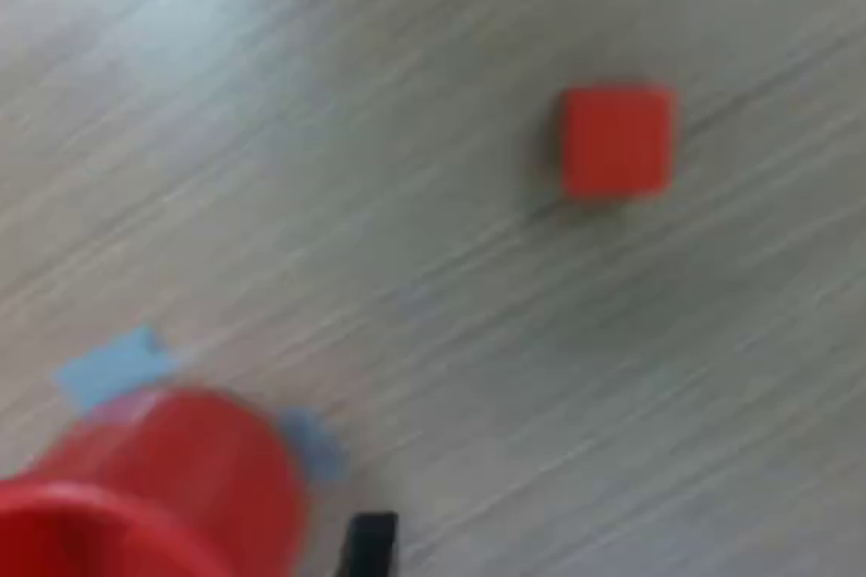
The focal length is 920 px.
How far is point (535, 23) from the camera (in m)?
0.252
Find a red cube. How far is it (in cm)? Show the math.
Pixel: (617, 135)
Endpoints: (619, 85), (619, 196)
Span in pixels = 196 - 85 = 111 px
Physical span: about 2.8 cm
Distance = focal length * physical span / span in pixels = 920 * 2.8 / 111 = 23.2 cm
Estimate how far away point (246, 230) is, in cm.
26.8
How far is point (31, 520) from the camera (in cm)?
27.1
